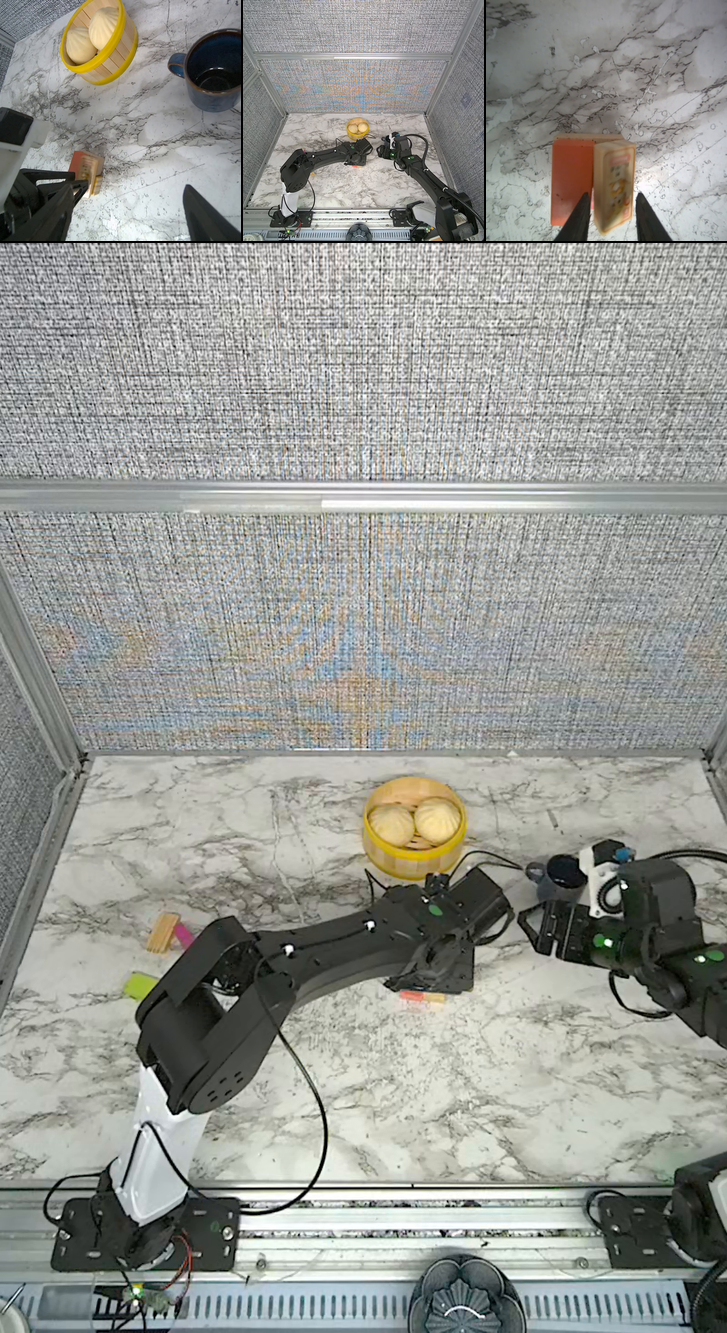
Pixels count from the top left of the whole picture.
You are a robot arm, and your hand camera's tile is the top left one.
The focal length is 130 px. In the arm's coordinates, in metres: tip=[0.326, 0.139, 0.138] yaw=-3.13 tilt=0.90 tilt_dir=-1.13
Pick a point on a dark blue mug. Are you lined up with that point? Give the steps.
Dark blue mug: pixel (223, 69)
Going straight down, the gripper lands at: (166, 177)
Gap right in the picture ≈ 0.091 m
Gap up in the picture ≈ 0.125 m
Picture right, in the arm's axes = (cos(yaw), sin(yaw)) = (cos(-3.13), sin(-3.13)) = (-1.000, -0.012)
Picture up, in the arm's axes = (-sin(yaw), cos(yaw)) = (0.012, -1.000)
Move = gap right × picture right + gap up × picture up = 0.091 × (-1.000, -0.012) + 0.125 × (0.012, -1.000) = (-0.089, -0.126) m
New position = tip + move = (0.326, 0.139) + (-0.089, -0.126) = (0.237, 0.013) m
Distance to move = √((-0.089)² + (-0.126)²) = 0.154 m
Lined up (within 0.02 m)? 0.154 ≥ 0.02, so no
